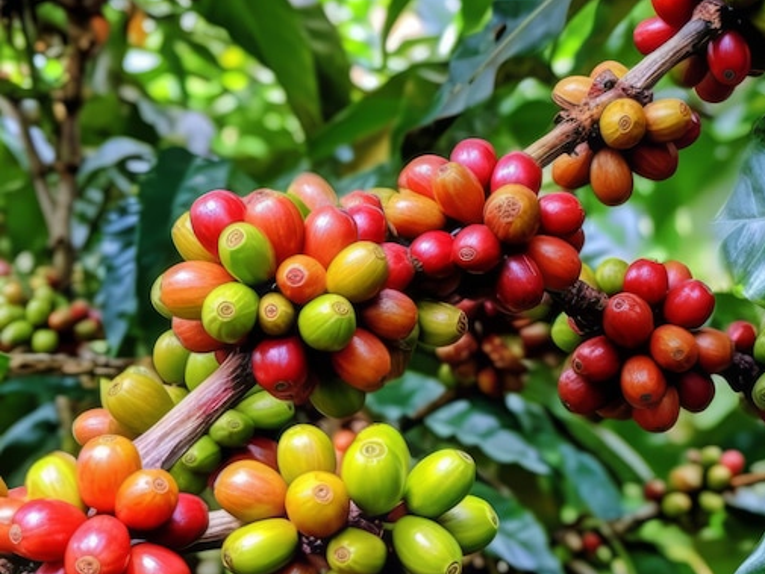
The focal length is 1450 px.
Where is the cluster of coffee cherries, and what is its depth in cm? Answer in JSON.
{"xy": [299, 293], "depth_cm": 29.8}
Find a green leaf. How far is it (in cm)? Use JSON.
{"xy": [265, 29], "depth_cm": 62.5}
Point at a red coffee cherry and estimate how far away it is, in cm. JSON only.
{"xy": [97, 552], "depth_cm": 27.2}
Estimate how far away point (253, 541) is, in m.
0.290
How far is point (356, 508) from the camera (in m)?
0.308
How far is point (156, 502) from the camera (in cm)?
27.7
